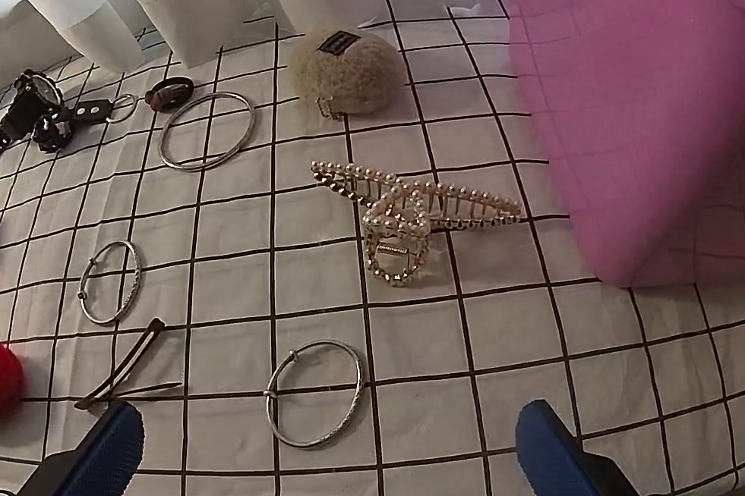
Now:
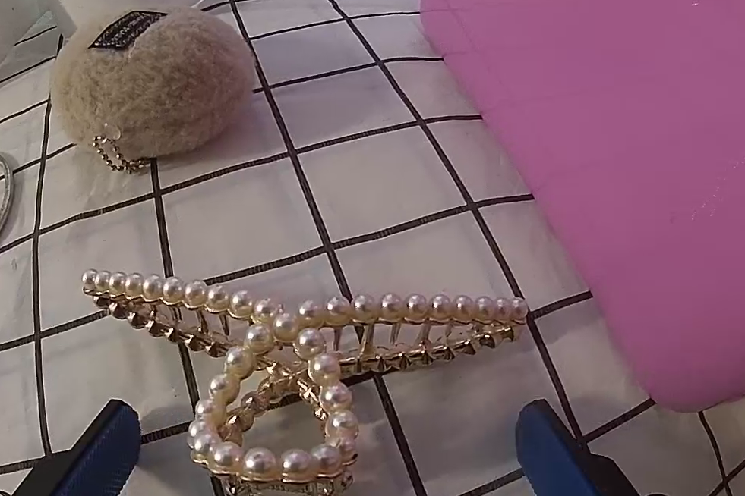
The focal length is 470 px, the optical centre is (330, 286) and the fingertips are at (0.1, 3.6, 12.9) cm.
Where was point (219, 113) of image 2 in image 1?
[385, 95]
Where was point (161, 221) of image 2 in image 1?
[349, 147]
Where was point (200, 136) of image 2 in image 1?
[374, 106]
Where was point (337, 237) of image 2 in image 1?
[439, 166]
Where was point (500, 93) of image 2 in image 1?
[538, 103]
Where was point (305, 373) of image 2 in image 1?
[412, 218]
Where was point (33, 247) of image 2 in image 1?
[272, 150]
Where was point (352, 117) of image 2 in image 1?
[458, 106]
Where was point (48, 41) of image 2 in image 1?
[267, 26]
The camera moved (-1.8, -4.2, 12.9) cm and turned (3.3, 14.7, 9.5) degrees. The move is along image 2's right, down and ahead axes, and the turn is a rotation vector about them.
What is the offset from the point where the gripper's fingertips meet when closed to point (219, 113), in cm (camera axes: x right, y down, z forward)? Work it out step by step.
In image 1: (385, 95)
Lens distortion: too large to triangulate
Depth by eye ≈ 13.9 cm
Right of the camera ≈ -3.5 cm
Down from the camera ≈ -5.5 cm
Offset = (right, down, depth) - fingertips = (-3.5, -5.5, 13.9) - (0.1, 3.6, 12.9) = (-3.6, -9.1, 1.0) cm
Between the fingers? no
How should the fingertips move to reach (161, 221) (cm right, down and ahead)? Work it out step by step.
In image 1: (349, 147)
Lens distortion: too large to triangulate
Depth by eye ≈ 13.9 cm
Right of the camera ≈ -5.3 cm
Down from the camera ≈ -2.0 cm
Offset = (right, down, depth) - fingertips = (-5.3, -2.0, 13.9) - (0.1, 3.6, 12.9) = (-5.4, -5.6, 1.0) cm
Between the fingers? no
